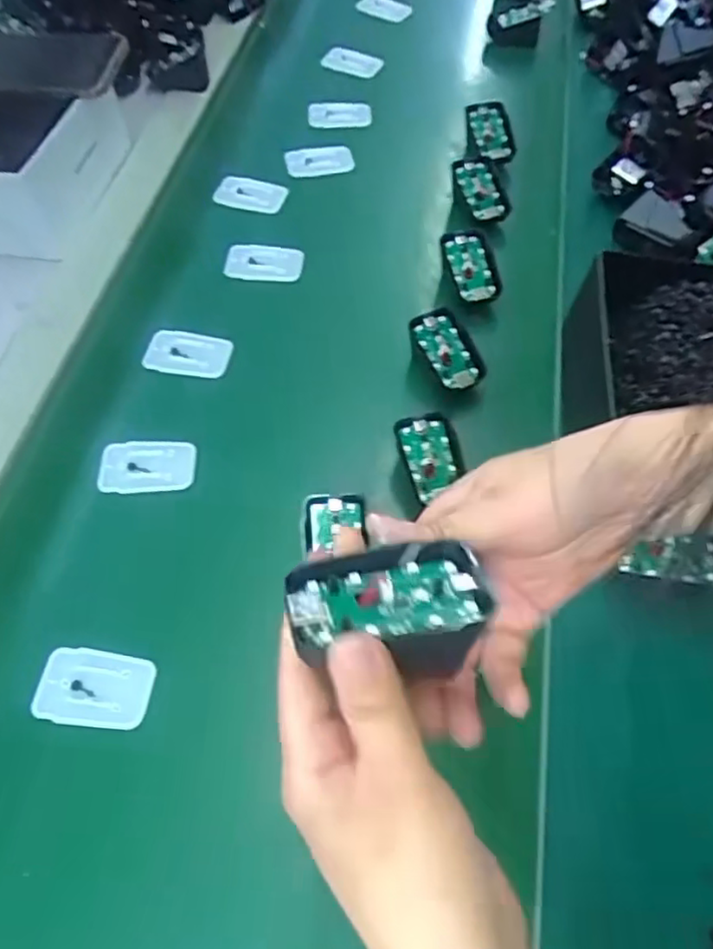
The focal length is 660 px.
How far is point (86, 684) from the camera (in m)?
0.41
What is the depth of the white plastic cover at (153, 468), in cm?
50.2
